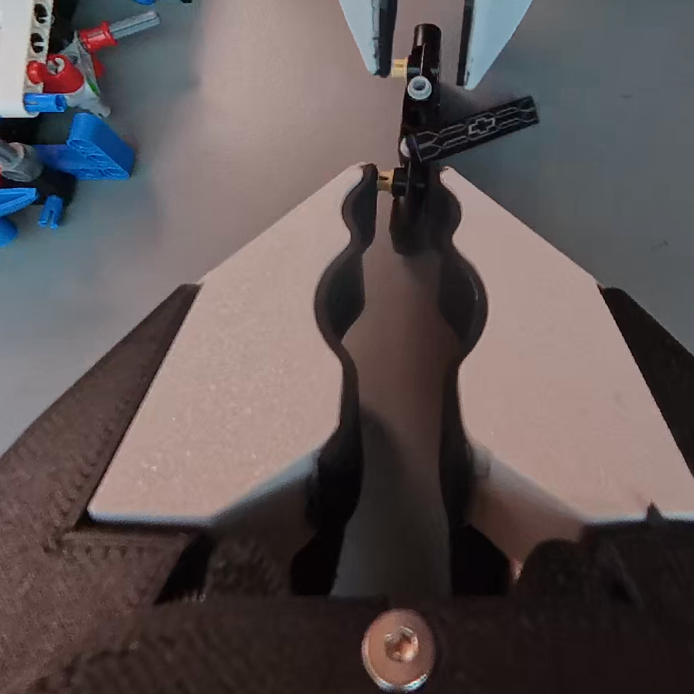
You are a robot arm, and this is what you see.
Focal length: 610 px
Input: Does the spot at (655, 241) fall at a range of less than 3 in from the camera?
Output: no
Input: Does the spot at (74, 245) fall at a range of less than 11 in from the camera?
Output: yes
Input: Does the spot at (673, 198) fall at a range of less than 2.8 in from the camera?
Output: no
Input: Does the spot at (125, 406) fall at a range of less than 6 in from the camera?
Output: yes
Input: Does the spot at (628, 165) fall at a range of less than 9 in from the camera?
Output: yes
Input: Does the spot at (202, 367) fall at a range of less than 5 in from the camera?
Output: yes
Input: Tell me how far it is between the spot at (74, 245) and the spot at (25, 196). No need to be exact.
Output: 1 in
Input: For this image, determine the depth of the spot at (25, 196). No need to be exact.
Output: 6 in
